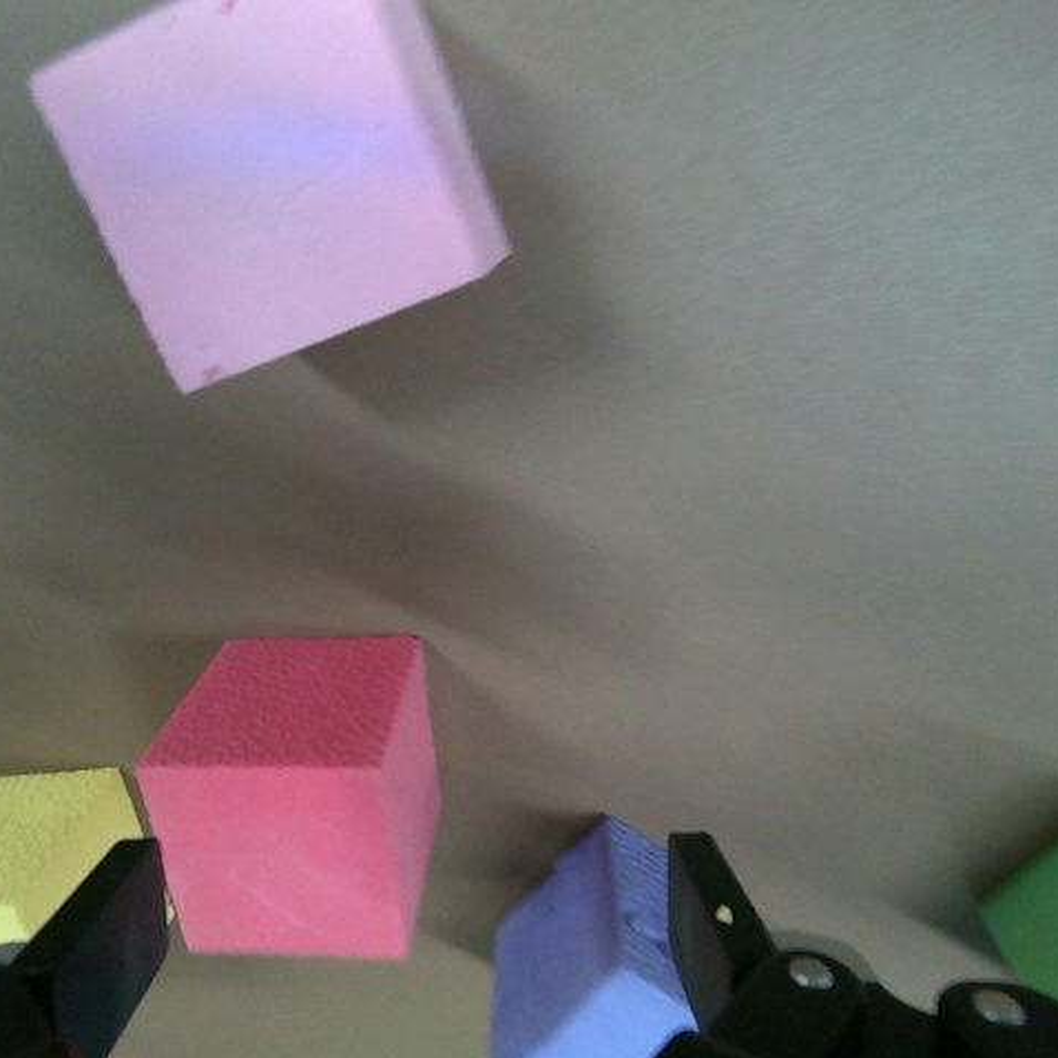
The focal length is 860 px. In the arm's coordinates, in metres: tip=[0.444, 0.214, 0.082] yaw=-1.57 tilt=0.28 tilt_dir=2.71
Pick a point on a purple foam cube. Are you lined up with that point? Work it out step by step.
Purple foam cube: at (589, 966)
Spot straight below the gripper: (469, 634)
Gap right in the image ≈ 0.036 m
Gap up in the image ≈ -0.069 m
Image right, in the arm's axes = (cos(yaw), sin(yaw)) = (cos(-1.57), sin(-1.57)) = (0.001, -1.000)
Image up, in the arm's axes = (-sin(yaw), cos(yaw)) = (1.000, 0.001)
Move = gap right × image right + gap up × image up = 0.036 × (0.001, -1.000) + (-0.069) × (1.000, 0.001) = (-0.069, -0.036) m
Goal = tip + move = (0.444, 0.214) + (-0.069, -0.036) = (0.375, 0.178) m
Distance to move = √((-0.069)² + (-0.036)²) = 0.078 m
Lined up (within 0.02 m)? 0.078 ≥ 0.02, so no
